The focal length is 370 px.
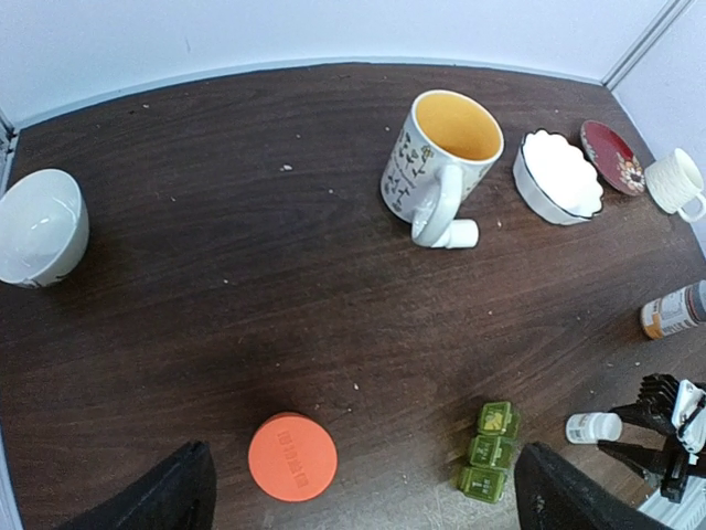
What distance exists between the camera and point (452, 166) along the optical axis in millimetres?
288

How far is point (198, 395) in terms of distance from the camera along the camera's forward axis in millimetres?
288

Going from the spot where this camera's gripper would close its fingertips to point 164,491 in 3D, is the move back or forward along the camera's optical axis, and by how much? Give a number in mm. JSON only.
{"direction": "back", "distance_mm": 25}

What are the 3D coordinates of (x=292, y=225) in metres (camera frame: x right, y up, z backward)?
(-0.070, 0.050, -0.363)

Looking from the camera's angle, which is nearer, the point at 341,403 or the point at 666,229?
the point at 341,403

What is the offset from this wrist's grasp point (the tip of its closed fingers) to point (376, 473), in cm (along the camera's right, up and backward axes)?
(1.1, -12.0, -20.2)

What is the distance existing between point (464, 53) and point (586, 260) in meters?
0.392

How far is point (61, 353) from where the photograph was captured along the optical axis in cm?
26.7

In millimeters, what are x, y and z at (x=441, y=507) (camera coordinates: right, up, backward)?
(73, -214, -292)

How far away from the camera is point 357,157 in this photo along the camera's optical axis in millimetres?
411

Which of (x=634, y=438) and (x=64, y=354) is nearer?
(x=64, y=354)

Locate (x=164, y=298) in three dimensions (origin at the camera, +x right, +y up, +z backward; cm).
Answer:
(-18.4, -2.1, -31.0)

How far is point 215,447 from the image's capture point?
0.275 meters

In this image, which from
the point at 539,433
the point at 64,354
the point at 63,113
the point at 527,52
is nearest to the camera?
the point at 64,354

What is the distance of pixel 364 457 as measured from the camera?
0.298 meters

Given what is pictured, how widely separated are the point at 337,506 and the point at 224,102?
457 millimetres

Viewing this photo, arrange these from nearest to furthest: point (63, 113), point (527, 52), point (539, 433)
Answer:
1. point (539, 433)
2. point (63, 113)
3. point (527, 52)

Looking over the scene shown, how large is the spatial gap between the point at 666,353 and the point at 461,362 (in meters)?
0.359

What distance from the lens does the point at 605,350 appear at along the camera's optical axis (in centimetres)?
38.9

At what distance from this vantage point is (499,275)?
39.3 cm

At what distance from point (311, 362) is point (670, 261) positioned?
60.0 cm

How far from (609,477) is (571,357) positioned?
0.531 feet

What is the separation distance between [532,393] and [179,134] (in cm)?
48.8

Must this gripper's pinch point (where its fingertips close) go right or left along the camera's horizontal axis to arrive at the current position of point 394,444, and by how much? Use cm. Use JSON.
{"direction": "right", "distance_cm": 2.7}

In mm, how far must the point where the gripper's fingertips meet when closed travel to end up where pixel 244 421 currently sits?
232

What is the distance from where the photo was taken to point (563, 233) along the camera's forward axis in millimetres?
439
